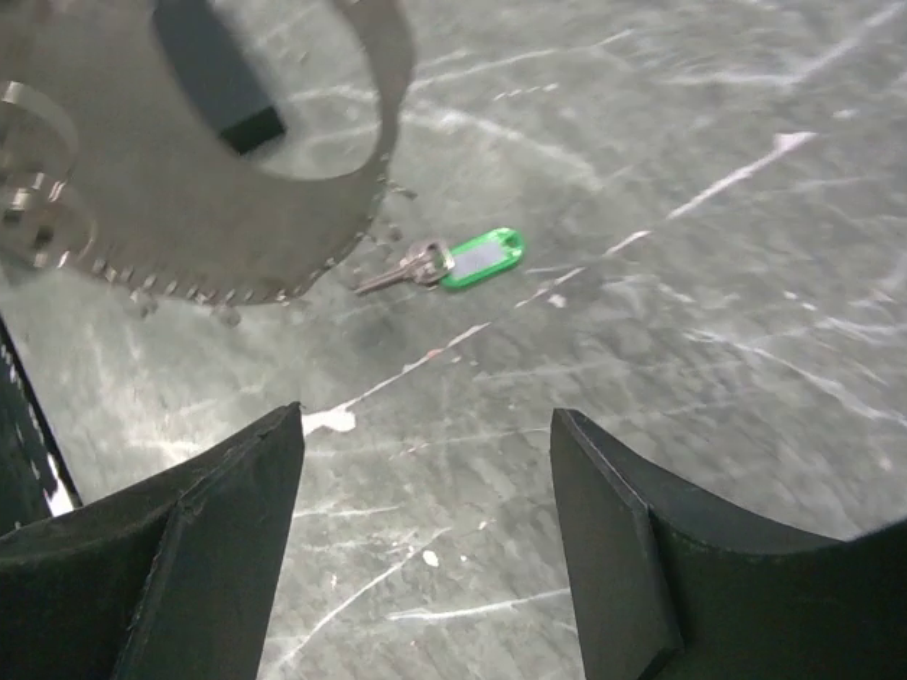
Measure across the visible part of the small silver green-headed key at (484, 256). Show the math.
Physical span ~ 4.4 cm
Endpoints: (445, 274), (521, 240)
Span in pixels = sqrt((521 - 445)**2 + (274 - 240)**2) = 83 px
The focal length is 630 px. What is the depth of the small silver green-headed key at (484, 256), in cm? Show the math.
Depth = focal length * physical span / span in pixels = 630 * 4.4 / 83 = 33.4 cm
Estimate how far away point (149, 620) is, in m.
0.074
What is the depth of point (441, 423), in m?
0.310
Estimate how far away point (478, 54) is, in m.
0.362
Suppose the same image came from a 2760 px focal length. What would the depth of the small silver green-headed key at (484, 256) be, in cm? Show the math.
Depth = focal length * physical span / span in pixels = 2760 * 4.4 / 83 = 146.3 cm
